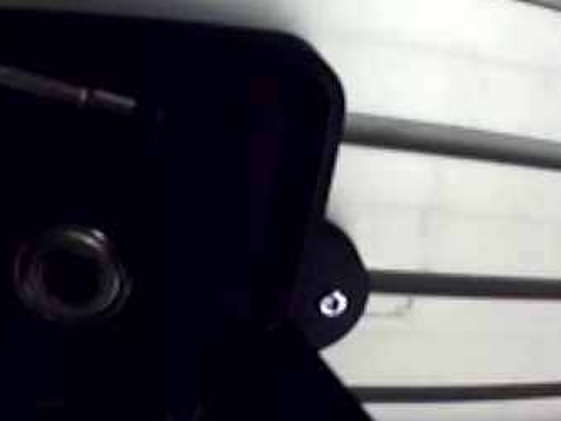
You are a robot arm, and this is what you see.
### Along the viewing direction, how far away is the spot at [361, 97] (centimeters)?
approximately 17.6 centimeters

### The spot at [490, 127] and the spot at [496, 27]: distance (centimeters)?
approximately 3.0 centimeters

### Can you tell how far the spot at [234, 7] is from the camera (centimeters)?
approximately 16.0 centimeters

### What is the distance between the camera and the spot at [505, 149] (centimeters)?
approximately 19.3 centimeters

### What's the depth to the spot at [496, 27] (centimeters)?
approximately 17.2 centimeters

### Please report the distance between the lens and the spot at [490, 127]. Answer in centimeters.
approximately 18.5 centimeters

